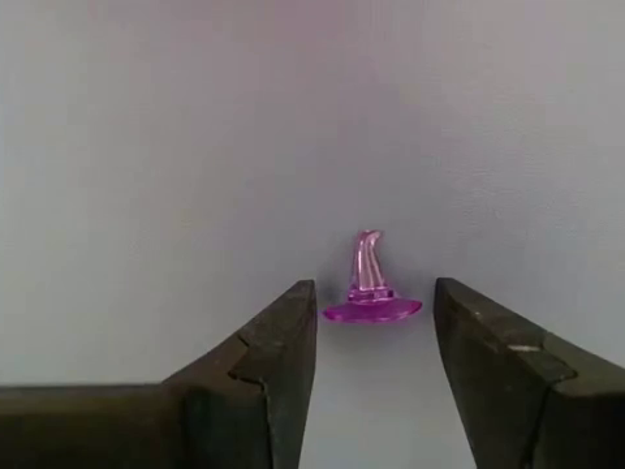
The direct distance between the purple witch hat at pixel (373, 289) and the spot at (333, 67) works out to 0.055 m.
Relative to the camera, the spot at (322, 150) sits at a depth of 0.103 m.
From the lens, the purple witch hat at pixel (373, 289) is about 0.108 m away.
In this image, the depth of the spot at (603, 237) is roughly 0.100 m.
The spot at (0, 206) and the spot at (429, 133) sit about 0.117 m from each other.
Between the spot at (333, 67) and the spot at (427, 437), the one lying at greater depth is the spot at (427, 437).
